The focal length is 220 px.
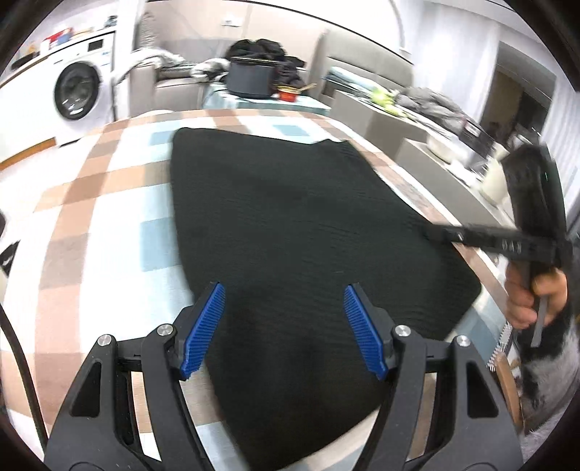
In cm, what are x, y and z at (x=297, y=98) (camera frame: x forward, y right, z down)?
(131.3, 8.9, -87.2)

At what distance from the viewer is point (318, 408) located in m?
0.13

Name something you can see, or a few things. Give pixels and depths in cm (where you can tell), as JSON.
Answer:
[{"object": "washing machine", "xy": [78, 91]}, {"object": "grey sofa", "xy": [363, 73], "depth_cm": 266.0}, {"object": "checked cloth", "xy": [91, 203]}, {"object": "black garment", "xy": [290, 217], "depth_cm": 26.6}, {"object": "dark pot", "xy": [250, 80], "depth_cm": 100.8}, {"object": "red bowl", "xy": [288, 95], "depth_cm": 115.4}]

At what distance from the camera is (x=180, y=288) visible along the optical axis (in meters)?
0.19

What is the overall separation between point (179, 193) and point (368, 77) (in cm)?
370.3

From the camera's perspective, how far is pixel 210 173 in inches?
11.47

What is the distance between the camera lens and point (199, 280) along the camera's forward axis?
0.630 feet

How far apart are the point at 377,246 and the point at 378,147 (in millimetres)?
893

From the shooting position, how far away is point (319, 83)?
102.73 inches

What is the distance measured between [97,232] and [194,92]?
1.74 meters

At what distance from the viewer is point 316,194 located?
0.990ft

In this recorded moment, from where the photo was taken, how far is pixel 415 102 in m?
2.26

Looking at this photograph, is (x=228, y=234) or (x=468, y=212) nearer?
(x=228, y=234)

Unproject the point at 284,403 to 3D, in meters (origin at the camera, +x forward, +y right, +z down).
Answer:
(0.129, 0.000, 0.129)

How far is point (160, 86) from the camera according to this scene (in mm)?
1313

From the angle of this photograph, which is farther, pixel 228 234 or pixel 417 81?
pixel 417 81

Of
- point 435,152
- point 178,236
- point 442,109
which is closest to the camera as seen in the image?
point 178,236

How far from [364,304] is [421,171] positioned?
0.60 metres
